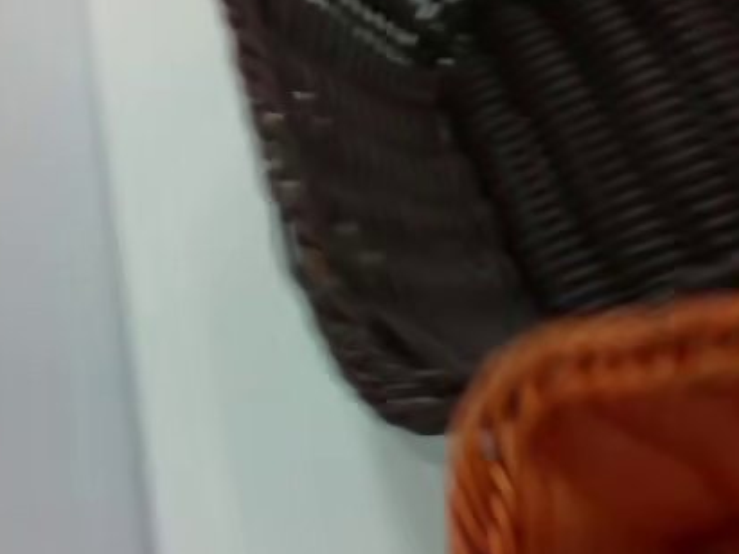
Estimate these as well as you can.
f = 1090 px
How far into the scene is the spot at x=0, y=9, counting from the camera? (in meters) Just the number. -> 0.479
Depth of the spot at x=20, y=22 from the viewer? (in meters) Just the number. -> 0.487
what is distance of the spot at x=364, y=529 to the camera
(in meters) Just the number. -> 0.393
